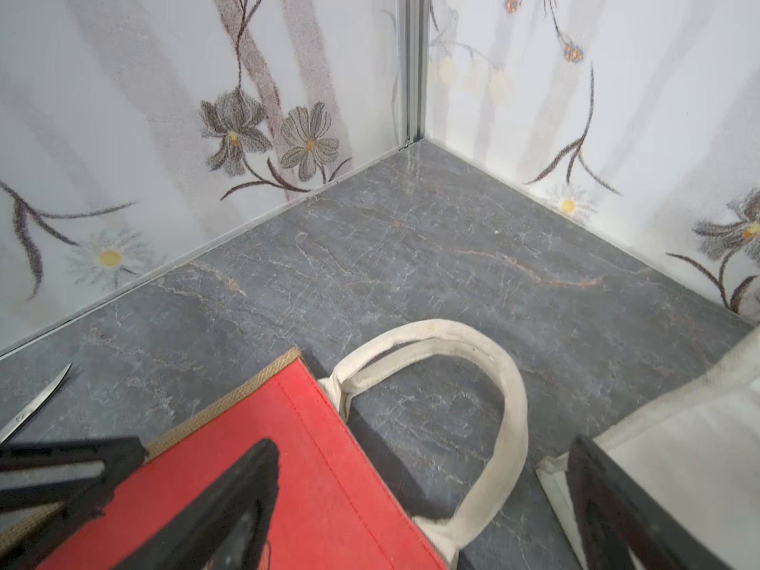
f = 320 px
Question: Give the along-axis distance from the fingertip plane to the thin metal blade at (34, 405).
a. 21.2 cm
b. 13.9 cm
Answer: b

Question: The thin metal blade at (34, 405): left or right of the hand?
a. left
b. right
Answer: a

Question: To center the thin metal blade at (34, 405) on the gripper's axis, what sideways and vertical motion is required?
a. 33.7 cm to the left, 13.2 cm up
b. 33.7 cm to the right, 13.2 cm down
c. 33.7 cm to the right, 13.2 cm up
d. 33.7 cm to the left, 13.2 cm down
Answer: d

